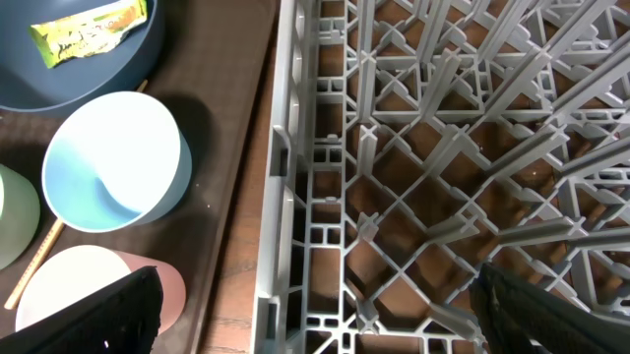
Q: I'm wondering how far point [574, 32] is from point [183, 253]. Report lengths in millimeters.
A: My estimate is 359 millimeters.
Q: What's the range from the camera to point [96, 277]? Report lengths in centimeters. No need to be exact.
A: Depth: 19 centimeters.
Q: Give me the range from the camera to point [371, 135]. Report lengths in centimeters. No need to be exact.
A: 18 centimeters.
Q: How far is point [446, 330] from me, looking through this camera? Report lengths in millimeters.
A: Close to 225 millimeters.
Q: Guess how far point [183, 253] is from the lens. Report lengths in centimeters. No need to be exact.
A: It's roughly 28 centimeters from the lens.
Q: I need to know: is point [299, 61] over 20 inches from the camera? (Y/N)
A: N
